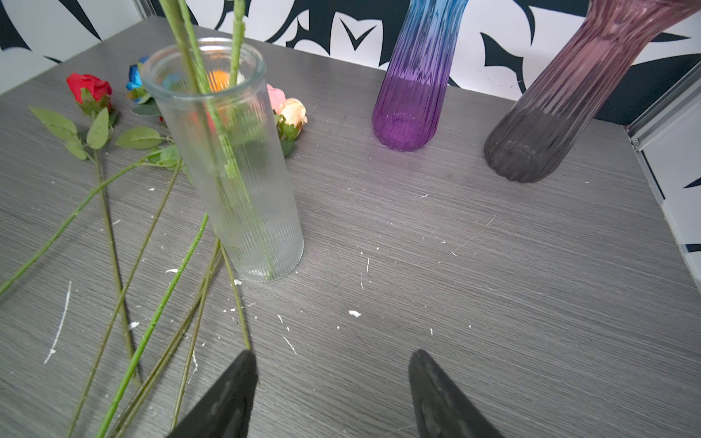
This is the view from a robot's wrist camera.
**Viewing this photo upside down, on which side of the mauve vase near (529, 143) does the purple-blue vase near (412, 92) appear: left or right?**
right

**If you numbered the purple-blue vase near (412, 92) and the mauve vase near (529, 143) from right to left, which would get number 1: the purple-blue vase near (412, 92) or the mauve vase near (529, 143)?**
the mauve vase

